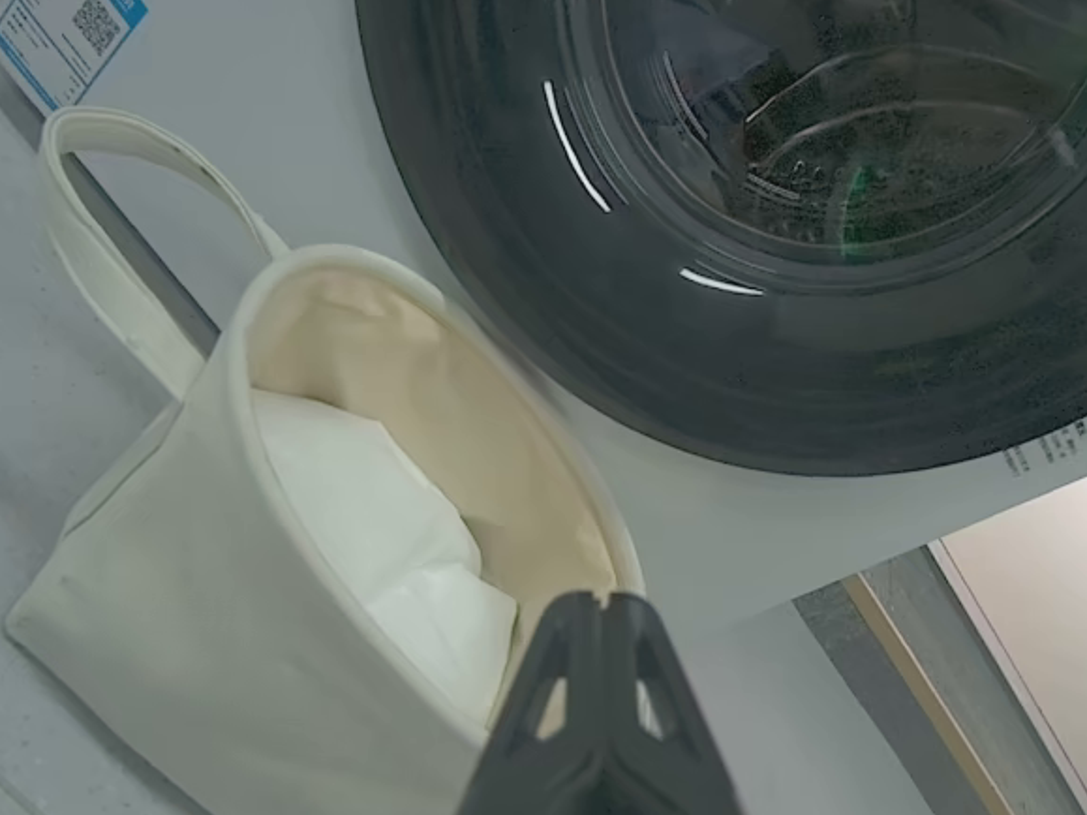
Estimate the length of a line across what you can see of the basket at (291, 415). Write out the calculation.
Real size: about 29.7 cm
Edges: (64, 680), (414, 273)
Apparent size = sqrt((414 - 64)^2 + (680 - 273)^2) = 537 px
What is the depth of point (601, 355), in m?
0.551
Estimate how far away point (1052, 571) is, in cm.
177.0
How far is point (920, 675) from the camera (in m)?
1.464
